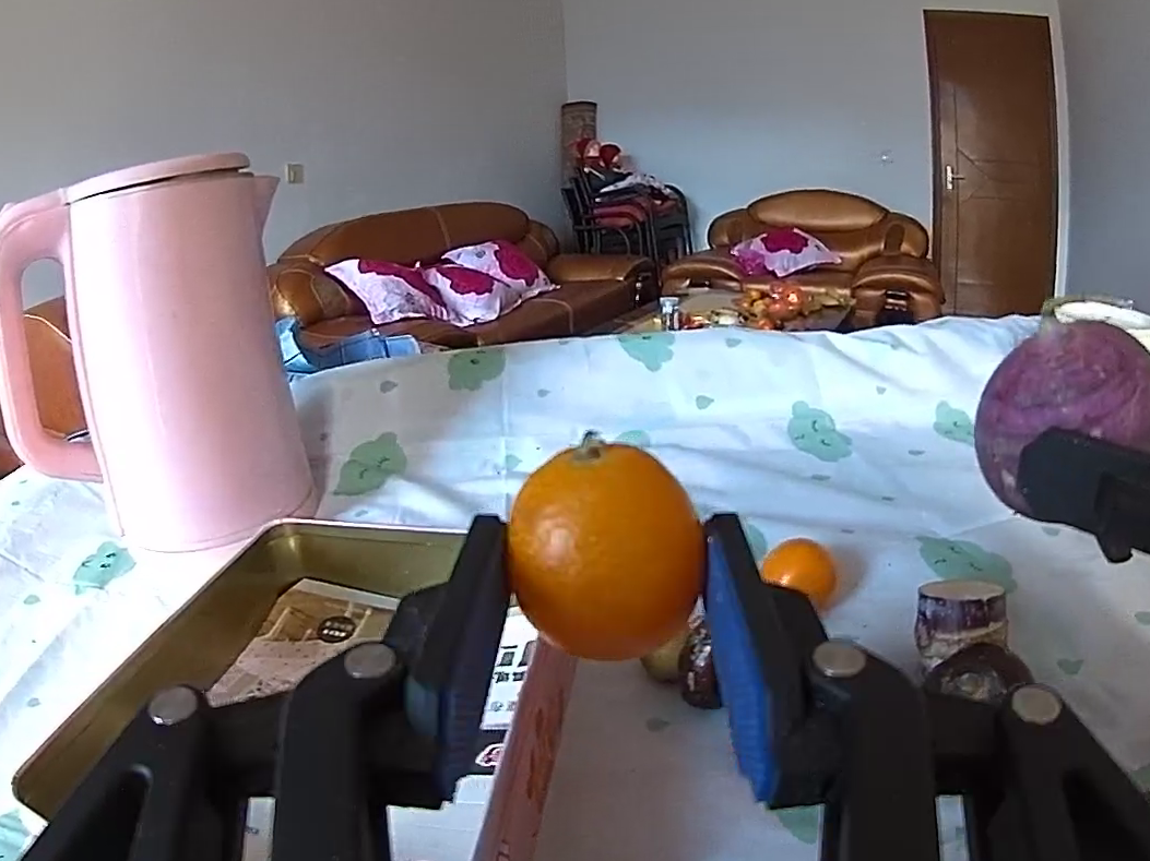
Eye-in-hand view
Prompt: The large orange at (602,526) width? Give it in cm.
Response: Approx. 3.4 cm.

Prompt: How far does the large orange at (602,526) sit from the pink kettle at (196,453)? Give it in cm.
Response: Approx. 30.8 cm.

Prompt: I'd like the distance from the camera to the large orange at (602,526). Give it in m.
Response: Approx. 0.104 m.

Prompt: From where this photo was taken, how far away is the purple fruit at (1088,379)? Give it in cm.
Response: Approx. 11.3 cm.

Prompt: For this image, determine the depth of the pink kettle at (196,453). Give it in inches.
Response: Approx. 12.4 in.

